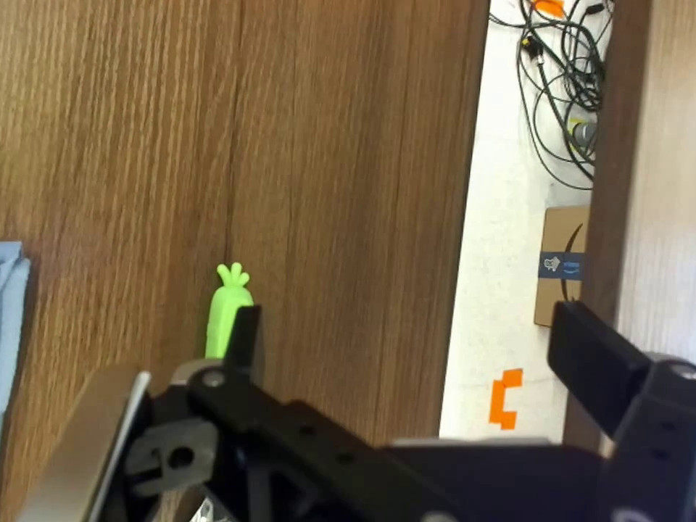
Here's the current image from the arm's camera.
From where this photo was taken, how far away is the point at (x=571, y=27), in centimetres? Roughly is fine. ~145 centimetres
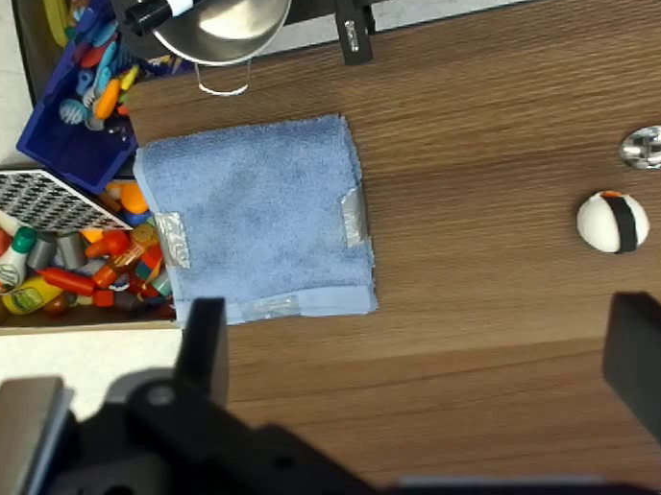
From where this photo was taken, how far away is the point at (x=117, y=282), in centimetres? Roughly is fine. ~143 centimetres
